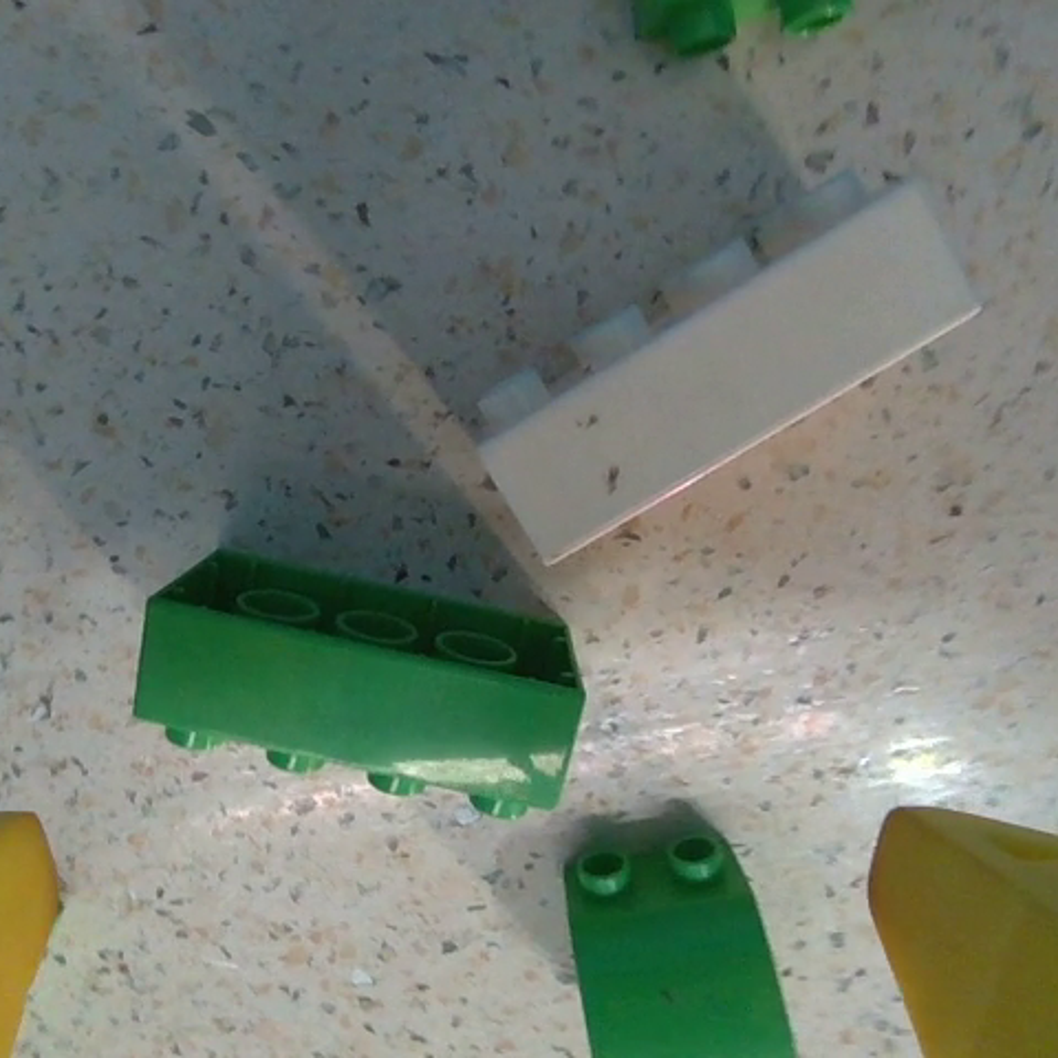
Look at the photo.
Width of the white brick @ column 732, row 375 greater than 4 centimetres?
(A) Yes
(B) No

B

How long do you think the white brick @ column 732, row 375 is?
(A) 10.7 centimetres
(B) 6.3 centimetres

B

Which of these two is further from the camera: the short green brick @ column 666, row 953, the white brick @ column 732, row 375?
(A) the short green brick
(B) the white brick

A

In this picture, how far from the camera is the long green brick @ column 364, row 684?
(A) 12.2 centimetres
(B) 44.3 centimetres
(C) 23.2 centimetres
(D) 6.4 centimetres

A

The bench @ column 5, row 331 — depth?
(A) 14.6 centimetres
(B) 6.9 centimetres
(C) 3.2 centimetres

A

